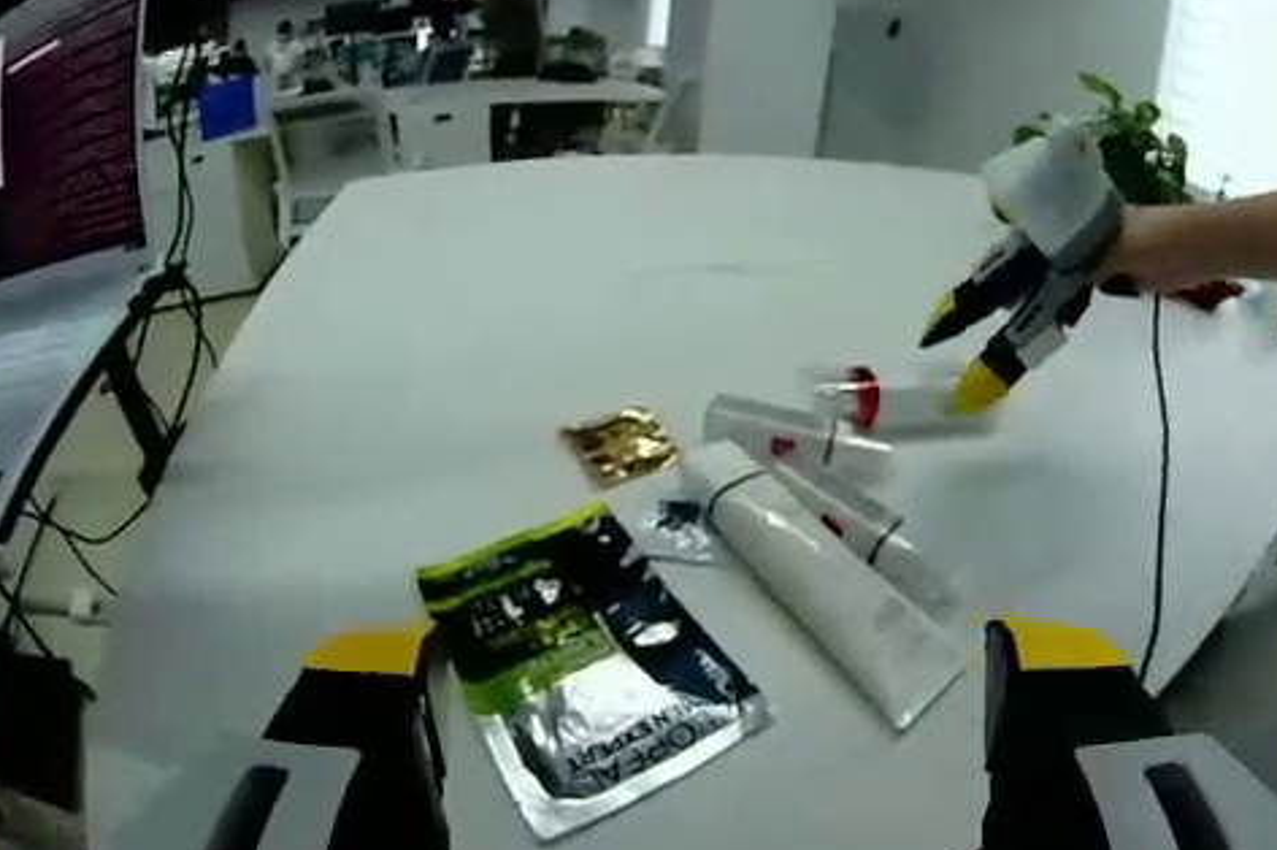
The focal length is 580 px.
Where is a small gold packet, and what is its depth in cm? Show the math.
Location: (626, 442)
Edges: (579, 460), (666, 430)
Apparent size = sqrt((666 - 579)^2 + (460 - 430)^2) = 92 px
Physical size: about 6.3 cm
Depth = focal length * physical size / apparent size = 580 * 6.3 / 92 = 39.7 cm
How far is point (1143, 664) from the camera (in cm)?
23.6
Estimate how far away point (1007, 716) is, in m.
0.07
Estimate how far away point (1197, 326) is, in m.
0.73
